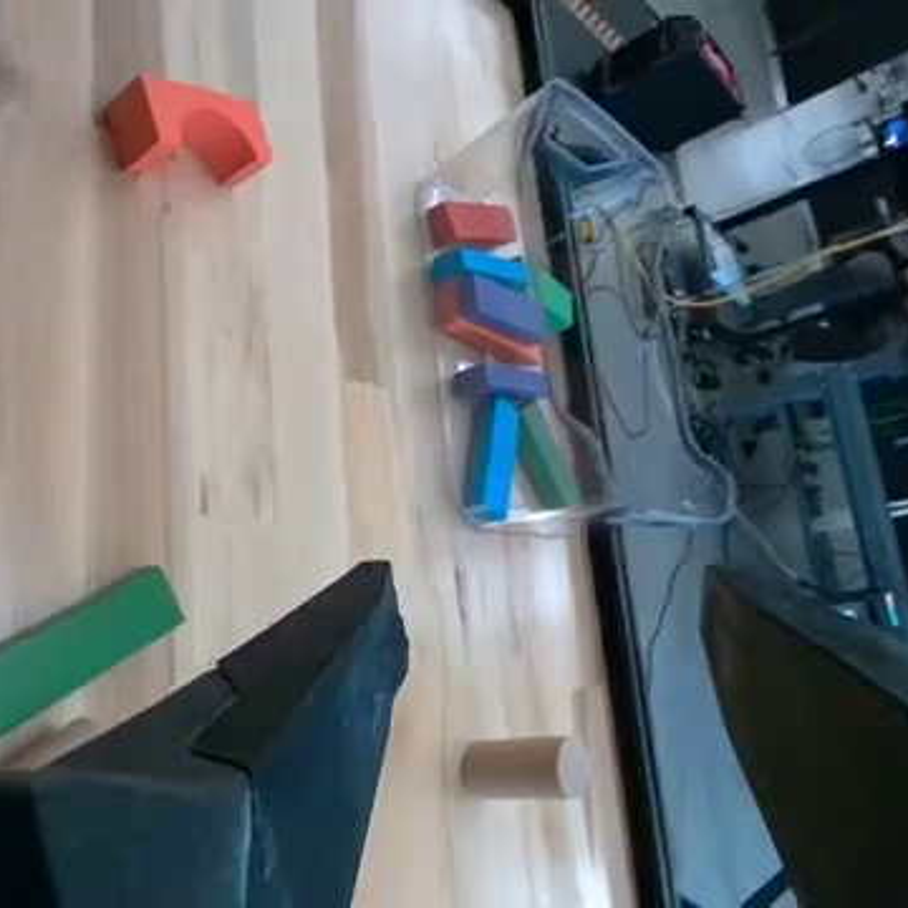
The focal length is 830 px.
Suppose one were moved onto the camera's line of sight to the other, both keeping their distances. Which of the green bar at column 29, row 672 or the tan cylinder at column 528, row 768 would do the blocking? The green bar.
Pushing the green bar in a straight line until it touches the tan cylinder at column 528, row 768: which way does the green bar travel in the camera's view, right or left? Right.
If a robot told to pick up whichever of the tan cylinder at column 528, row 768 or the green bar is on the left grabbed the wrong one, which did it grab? The tan cylinder.
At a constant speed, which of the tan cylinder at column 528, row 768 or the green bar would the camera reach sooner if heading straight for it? The green bar.
